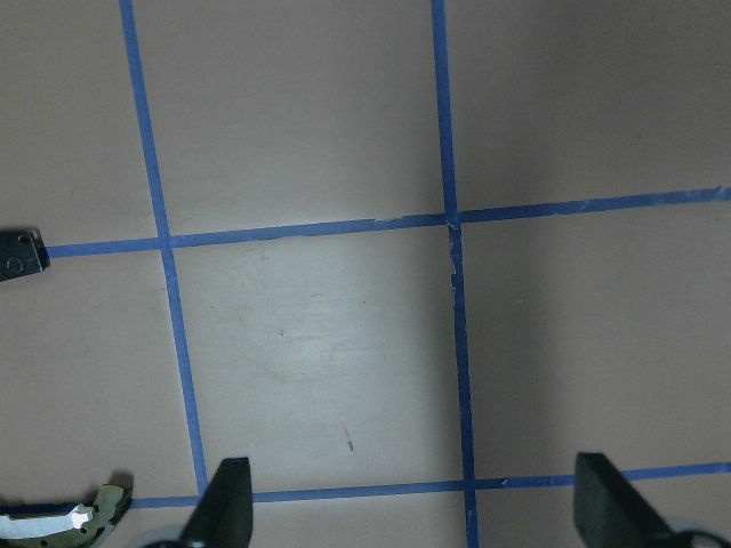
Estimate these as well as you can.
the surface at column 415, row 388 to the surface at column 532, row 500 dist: 16.2 centimetres
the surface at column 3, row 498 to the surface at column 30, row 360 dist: 15.0 centimetres
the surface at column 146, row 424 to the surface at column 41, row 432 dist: 10.0 centimetres
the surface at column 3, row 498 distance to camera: 50.9 centimetres
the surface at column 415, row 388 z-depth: 47.3 centimetres
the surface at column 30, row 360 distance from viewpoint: 47.7 centimetres
